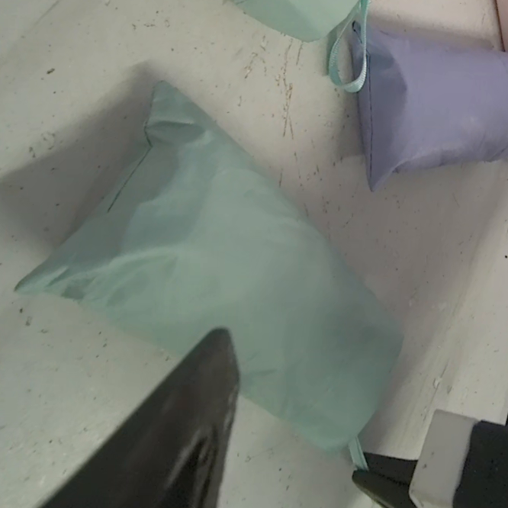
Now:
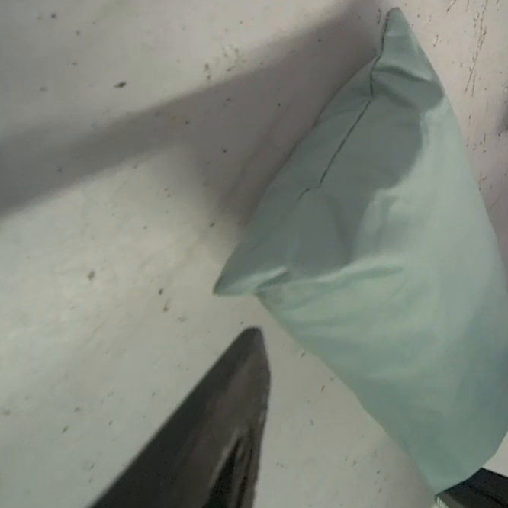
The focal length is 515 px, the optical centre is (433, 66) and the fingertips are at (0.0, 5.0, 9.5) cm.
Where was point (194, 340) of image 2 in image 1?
[58, 347]
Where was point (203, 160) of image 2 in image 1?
[40, 212]
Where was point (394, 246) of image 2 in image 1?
[160, 240]
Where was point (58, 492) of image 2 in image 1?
out of view
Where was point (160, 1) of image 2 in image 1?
out of view
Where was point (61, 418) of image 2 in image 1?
out of view
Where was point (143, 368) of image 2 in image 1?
[16, 369]
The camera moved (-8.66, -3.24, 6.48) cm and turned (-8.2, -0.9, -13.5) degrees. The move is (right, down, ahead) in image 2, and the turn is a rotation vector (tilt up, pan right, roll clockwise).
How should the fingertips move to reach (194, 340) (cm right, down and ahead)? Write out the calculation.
Same point in image 1: (58, 347)
Lens distortion: small
Corrected for the turn = (58, 347) rotated by (8.2, 0.9, 13.5) degrees = (46, 170)
Shift in y = 170 - 340 = -170 px
Pixels from centre = 170 - 66 = 104 px
Depth = (focal length × move down - pixels from centre × move ahead) / shift = (515 × (-3.24) - 104 × 6.48) / (-170) = (-1668.6 - 673.92) / (-170) = -2342.52 / (-170) = 13.8 cm
Right of the camera ≈ -6.4 cm
Down from the camera ≈ 6.9 cm
From the fingertips = (right, down, depth) - fingertips = (-6.4, 6.9, 13.8) - (0.0, 5.0, 9.5) = (-6.4, 1.9, 4.3) cm
Is that point where the fingertips would close? no
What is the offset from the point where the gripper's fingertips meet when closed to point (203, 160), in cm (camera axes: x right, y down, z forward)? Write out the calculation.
Same point in image 1: (40, 212)
Lens distortion: small
Corrected for the turn = (40, 212) rotated by (8.2, 0.9, 13.5) degrees = (45, 43)
Shift in x = 45 - 203 = -158 px
Pixels from centre = 45 - 433 = -388 px
Depth = (focal length × move right - pixels from centre × move ahead) / shift = (515 × (-8.66) - (-388) × 6.48) / (-158) = (-4459.9 - (-2514.24)) / (-158) = -1945.66 / (-158) = 12.3 cm
Right of the camera = (x - centre x) × depth / focal length = (203 - 433) × 12.3 / 515 = -5.5 cm
Down from the camera = (y - centre y) × depth / focal length = (160 - 66) × 12.3 / 515 = 2.2 cm
From the fingertips = (right, down, depth) - fingertips = (-5.5, 2.2, 12.3) - (0.0, 5.0, 9.5) = (-5.5, -2.8, 2.8) cm
Is that point where the fingertips would close? no
